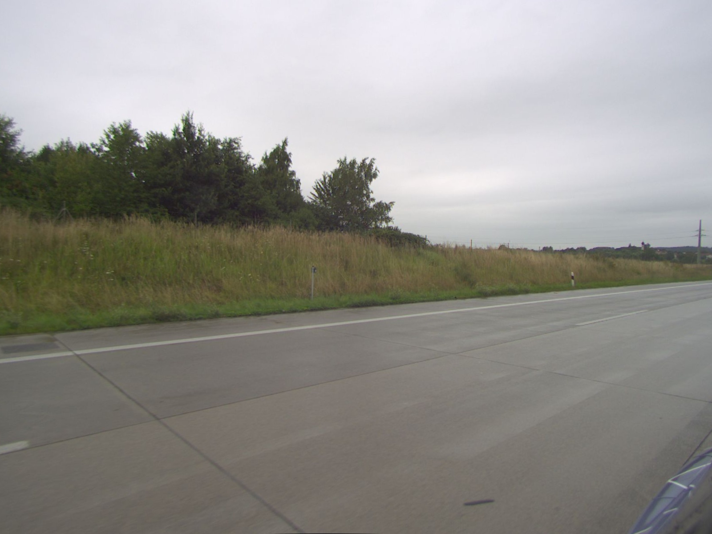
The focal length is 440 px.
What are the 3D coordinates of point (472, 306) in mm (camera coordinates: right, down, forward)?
(3940, 1303, 15348)

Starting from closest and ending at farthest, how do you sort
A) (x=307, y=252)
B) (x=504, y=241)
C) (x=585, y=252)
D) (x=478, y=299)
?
1. (x=478, y=299)
2. (x=307, y=252)
3. (x=504, y=241)
4. (x=585, y=252)

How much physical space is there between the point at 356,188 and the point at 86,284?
33.3m

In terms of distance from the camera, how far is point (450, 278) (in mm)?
26387

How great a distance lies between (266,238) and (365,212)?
2649 centimetres

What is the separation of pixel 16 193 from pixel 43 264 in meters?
21.3

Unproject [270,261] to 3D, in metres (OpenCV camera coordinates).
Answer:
(-3.85, -0.24, 19.74)

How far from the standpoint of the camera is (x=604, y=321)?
1197 cm

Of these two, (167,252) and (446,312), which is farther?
(167,252)

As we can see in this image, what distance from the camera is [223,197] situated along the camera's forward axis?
124 ft

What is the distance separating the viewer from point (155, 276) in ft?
51.2

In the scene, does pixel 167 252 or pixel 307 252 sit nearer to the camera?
pixel 167 252

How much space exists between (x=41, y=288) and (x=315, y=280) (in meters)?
10.1

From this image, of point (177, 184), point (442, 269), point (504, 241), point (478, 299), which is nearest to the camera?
point (478, 299)

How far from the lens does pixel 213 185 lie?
35.0 metres

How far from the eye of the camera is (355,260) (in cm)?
2255

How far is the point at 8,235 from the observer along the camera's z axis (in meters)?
14.1

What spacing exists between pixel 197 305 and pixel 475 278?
1883 cm

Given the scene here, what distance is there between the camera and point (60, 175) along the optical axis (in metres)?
28.7

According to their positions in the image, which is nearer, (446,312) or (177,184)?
(446,312)

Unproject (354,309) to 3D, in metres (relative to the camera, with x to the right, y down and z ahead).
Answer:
(-0.07, 1.35, 14.72)

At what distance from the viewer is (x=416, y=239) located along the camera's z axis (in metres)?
30.3

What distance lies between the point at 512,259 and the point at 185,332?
30217 millimetres
